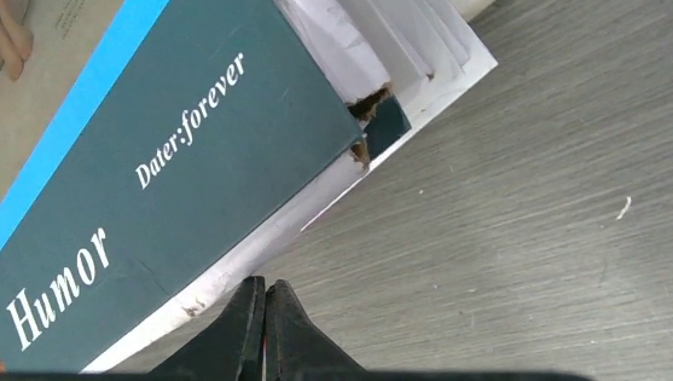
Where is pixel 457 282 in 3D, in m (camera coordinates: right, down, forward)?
(0.070, 0.054, 0.314)

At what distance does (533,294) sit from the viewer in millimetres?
295

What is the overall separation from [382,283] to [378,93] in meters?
0.24

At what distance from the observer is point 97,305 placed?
0.480 feet

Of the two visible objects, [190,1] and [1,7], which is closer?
[190,1]

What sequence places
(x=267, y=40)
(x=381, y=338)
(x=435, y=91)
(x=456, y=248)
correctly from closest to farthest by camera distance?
1. (x=267, y=40)
2. (x=435, y=91)
3. (x=456, y=248)
4. (x=381, y=338)

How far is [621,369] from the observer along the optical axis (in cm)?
27.9

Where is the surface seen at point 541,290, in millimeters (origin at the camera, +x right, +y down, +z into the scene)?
(110, 55, 292)

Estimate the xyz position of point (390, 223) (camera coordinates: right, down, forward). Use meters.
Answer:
(0.033, 0.021, 0.330)

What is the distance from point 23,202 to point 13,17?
0.06 metres

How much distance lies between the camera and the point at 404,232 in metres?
0.33

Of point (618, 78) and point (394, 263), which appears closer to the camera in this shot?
point (618, 78)

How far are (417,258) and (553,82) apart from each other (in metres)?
0.12

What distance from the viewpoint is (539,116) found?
283 mm

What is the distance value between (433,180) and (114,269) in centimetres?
21.1

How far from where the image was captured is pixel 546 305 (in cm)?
29.2

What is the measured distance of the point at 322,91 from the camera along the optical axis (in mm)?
103

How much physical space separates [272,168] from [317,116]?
0.051 ft

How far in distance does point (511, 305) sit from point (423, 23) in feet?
0.58

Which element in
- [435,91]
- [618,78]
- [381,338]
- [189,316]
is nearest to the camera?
[189,316]

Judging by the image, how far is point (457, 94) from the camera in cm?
22.7

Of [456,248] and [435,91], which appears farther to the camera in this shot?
[456,248]

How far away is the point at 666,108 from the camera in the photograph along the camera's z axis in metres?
0.26
